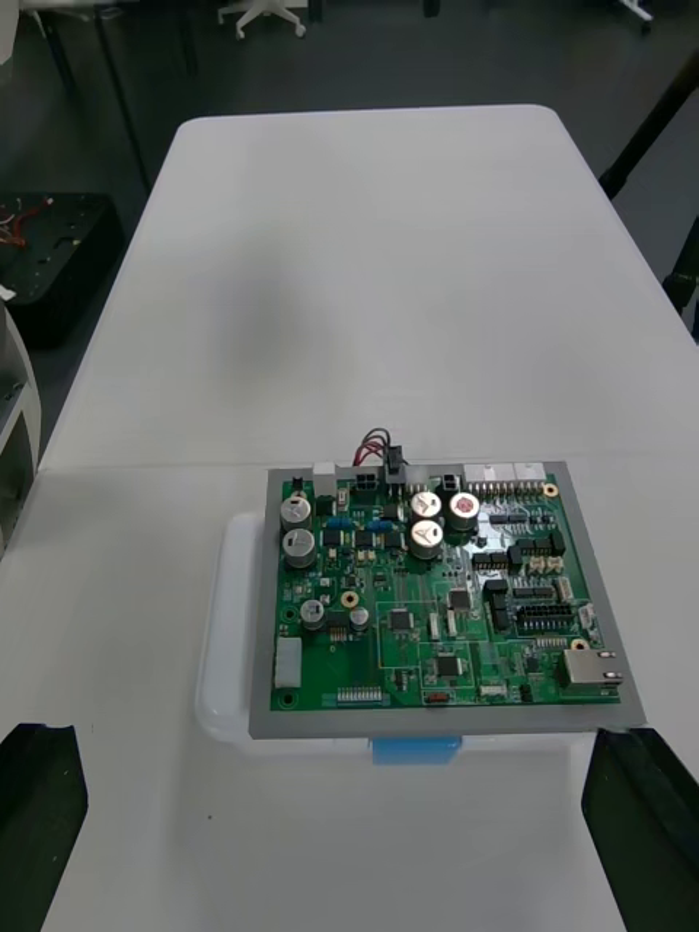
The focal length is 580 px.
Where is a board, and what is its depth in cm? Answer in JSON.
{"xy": [506, 606], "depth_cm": 30.7}
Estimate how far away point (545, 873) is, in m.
0.348
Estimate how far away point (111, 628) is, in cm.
44.9
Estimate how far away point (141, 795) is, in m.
0.374
